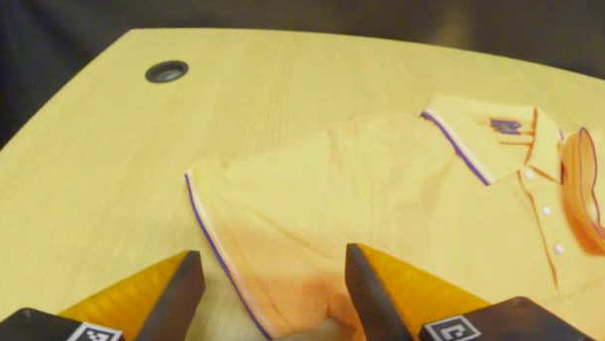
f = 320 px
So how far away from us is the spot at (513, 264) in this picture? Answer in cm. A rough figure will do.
about 21 centimetres

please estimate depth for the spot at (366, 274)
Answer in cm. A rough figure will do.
about 13 centimetres

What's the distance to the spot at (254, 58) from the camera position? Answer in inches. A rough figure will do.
about 16 inches

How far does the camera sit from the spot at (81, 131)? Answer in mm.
about 290 millimetres

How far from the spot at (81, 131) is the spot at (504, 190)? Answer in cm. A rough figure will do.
about 45 centimetres

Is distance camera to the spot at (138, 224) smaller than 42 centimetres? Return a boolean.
true

